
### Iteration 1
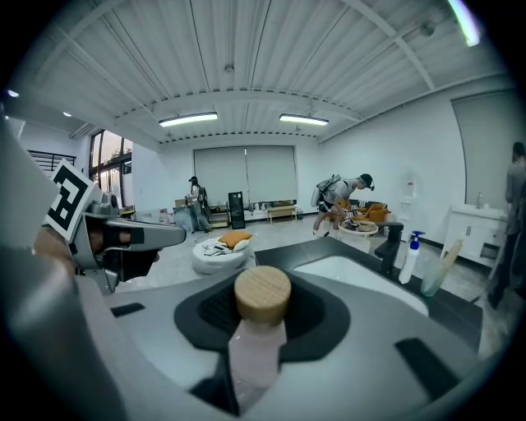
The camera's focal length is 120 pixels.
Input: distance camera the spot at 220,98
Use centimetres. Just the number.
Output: 157
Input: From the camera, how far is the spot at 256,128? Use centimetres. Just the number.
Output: 314

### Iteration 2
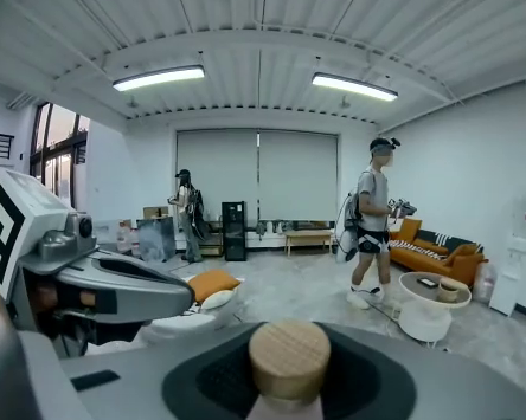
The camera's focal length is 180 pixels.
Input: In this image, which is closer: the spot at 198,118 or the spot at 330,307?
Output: spot at 330,307

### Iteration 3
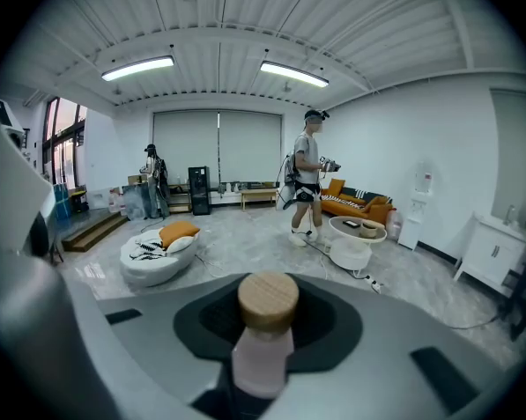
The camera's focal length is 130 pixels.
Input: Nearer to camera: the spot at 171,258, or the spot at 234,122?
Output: spot at 171,258
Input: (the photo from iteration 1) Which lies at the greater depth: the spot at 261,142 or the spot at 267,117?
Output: spot at 261,142
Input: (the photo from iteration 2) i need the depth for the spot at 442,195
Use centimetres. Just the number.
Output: 188
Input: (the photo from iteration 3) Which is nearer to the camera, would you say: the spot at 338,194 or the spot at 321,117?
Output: spot at 321,117
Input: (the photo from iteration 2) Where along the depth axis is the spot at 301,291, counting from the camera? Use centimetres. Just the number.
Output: 186
